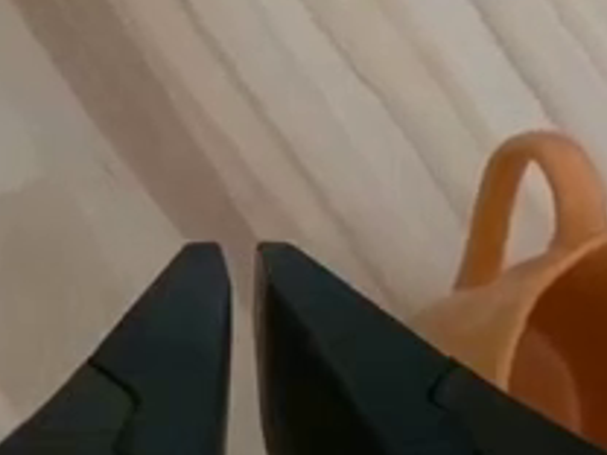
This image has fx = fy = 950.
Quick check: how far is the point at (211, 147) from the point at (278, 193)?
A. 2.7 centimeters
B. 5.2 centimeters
A
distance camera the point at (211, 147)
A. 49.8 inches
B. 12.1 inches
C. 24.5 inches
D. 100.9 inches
B
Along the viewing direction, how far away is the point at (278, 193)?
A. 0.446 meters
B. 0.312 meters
B
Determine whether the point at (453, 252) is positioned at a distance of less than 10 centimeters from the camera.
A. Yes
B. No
B
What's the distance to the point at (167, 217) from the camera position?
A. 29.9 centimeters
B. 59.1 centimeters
A
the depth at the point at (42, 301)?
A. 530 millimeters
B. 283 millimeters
B
